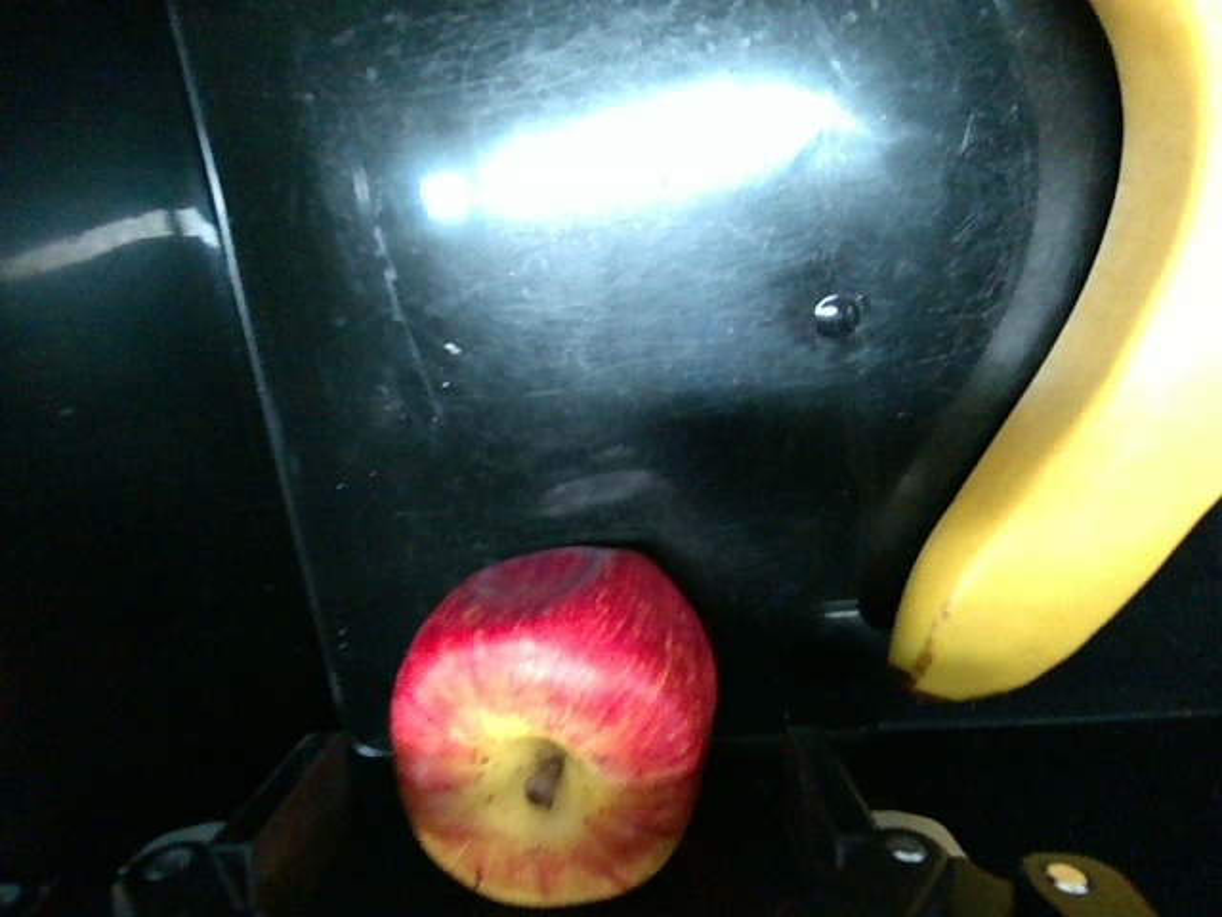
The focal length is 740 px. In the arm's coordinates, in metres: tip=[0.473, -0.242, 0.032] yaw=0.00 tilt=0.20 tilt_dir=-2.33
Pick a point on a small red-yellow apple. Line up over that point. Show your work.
Small red-yellow apple: at (554, 746)
Spot straight below the gripper: (570, 746)
Gap right in the picture: about 0.002 m
Gap up in the picture: about 0.014 m
Picture right, in the arm's axes = (cos(yaw), sin(yaw)) = (cos(0.00), sin(0.00)) = (1.000, 0.000)
Picture up, in the arm's axes = (-sin(yaw), cos(yaw)) = (0.000, 1.000)
Move = gap right * picture right + gap up * picture up = 0.002 * (1.000, 0.000) + 0.014 * (0.000, 1.000) = (0.002, 0.014) m
Goal = tip + move = (0.473, -0.242) + (0.002, 0.014) = (0.475, -0.228) m
Distance to move = sqrt(0.002^2 + 0.014^2) = 0.014 m
Lined up before moving (within 0.02 m)? 0.014 < 0.02, so yes
